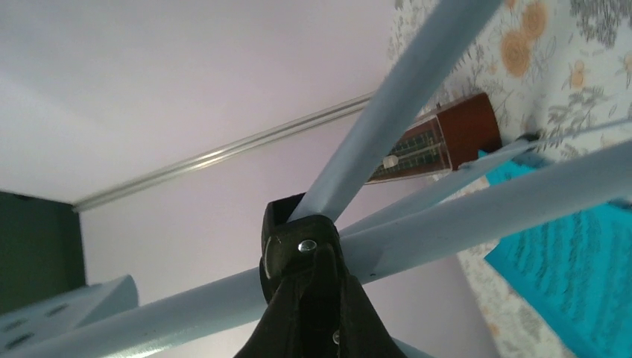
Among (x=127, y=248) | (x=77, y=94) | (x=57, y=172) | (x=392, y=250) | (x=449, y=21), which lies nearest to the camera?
(x=449, y=21)

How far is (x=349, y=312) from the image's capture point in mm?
70

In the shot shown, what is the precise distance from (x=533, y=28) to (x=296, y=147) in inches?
25.89

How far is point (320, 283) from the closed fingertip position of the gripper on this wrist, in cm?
0.4

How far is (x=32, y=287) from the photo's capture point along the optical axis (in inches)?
89.72

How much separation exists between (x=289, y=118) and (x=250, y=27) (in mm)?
352

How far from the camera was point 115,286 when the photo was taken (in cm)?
32.2

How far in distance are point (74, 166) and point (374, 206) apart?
72.3 cm

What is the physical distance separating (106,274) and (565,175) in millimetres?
1045

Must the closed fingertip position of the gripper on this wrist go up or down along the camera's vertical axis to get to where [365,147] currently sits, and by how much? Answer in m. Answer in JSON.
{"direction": "up", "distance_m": 0.044}

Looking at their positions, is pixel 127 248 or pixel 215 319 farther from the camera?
pixel 127 248

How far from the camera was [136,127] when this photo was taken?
0.67 meters

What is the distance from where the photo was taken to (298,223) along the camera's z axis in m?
0.10

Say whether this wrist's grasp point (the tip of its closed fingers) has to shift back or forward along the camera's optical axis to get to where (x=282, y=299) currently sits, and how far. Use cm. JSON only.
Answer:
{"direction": "back", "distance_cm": 1.9}

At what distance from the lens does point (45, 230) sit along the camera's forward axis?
97.97 inches

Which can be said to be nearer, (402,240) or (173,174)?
(402,240)

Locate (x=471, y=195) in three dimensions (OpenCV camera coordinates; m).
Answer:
(0.057, 0.005, 0.119)

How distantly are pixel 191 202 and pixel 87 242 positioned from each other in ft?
1.06

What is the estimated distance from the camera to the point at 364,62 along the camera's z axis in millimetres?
732

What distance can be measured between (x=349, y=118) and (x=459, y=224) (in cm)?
80.6

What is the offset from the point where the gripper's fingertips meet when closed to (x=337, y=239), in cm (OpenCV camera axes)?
(0.4, -1.6, 0.5)

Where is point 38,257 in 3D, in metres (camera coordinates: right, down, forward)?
(-2.094, 0.568, 2.376)

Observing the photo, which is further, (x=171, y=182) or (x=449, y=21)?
(x=171, y=182)

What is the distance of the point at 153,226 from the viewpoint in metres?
0.89

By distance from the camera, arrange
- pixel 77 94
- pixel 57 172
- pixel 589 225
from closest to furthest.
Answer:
pixel 589 225
pixel 77 94
pixel 57 172

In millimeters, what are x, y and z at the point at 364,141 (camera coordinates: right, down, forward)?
(13, -12, 91)

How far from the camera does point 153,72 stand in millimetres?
545
